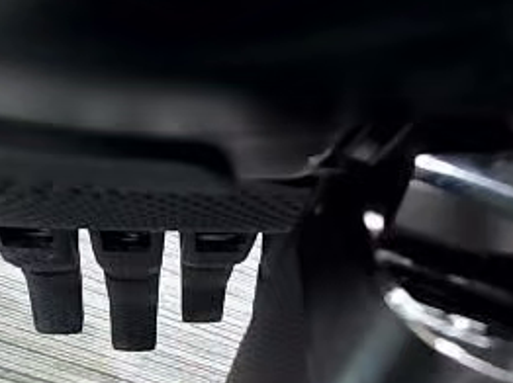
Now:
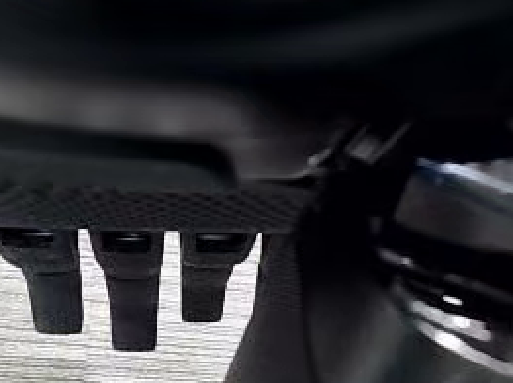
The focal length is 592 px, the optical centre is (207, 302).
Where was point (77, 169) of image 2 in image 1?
on the gripper
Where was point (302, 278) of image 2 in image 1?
on the gripper
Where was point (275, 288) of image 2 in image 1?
on the gripper
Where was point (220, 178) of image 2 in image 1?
on the gripper
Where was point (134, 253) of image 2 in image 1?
on the gripper
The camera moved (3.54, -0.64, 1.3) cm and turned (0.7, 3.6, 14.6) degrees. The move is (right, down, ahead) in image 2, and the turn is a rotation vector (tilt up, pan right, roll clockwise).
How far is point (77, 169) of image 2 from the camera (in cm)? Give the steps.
In image 1: it moves with the camera, so can't triangulate
Estimated depth ≈ 7.0 cm
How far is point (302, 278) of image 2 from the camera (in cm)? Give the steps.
In image 1: it moves with the camera, so can't triangulate
Estimated depth ≈ 7.2 cm
